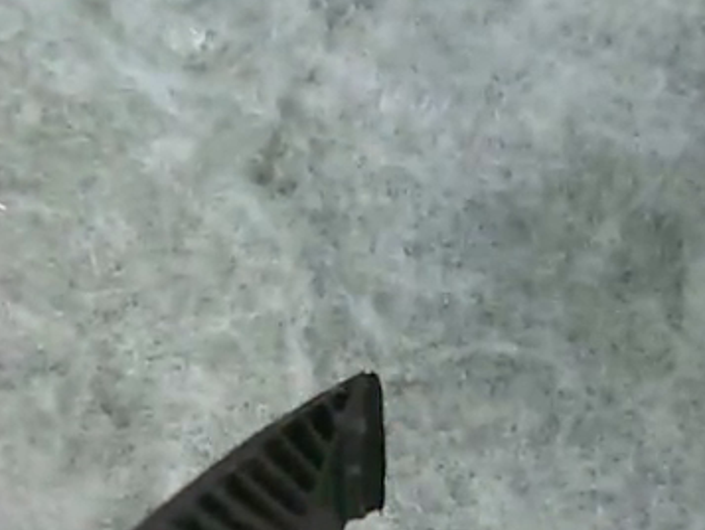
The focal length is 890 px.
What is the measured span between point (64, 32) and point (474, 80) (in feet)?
0.230

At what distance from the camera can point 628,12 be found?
143 millimetres

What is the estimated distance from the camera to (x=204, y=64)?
15.4cm

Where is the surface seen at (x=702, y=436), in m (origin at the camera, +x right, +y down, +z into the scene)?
(0.060, 0.029, 0.150)

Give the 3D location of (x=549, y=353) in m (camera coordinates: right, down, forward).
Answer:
(0.034, 0.015, 0.151)

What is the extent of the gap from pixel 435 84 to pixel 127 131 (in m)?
0.053

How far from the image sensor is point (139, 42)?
155 mm

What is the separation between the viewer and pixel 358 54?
150 millimetres

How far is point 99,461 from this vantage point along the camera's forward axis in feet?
0.542

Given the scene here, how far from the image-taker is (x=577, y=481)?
6.04 inches

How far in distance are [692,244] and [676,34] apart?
35 millimetres

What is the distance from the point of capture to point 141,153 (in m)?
0.157

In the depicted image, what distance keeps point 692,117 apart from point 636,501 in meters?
0.066

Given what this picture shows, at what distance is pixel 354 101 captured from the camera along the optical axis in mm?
151

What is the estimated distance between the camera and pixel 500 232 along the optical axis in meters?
0.150

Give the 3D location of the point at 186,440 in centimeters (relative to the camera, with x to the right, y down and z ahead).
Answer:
(-2.9, 3.1, 16.2)
